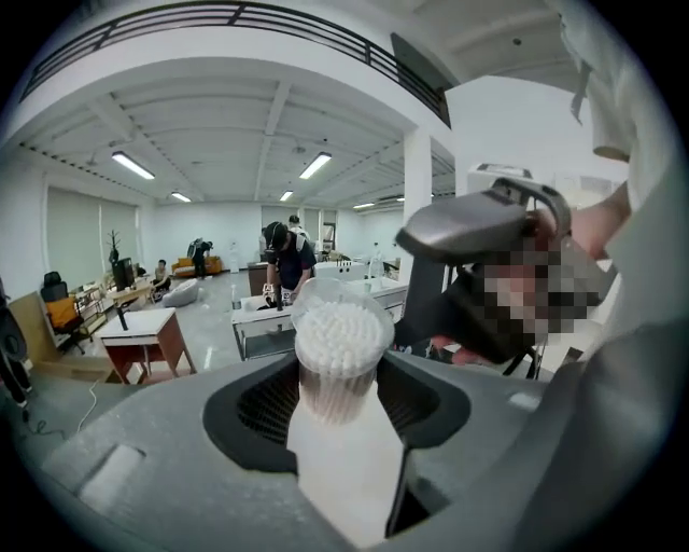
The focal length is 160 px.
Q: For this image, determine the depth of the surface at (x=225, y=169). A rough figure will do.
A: 113 in
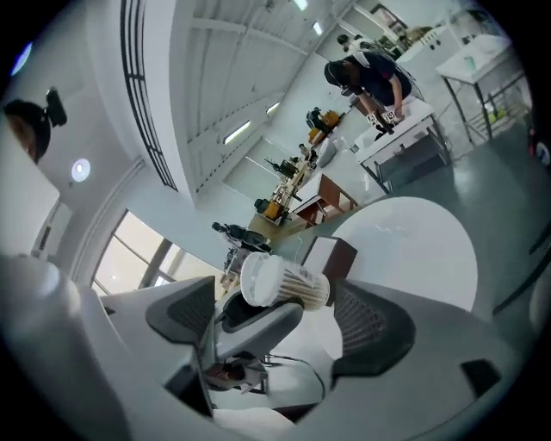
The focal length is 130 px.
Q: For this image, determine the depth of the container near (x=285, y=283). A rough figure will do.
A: 5 in
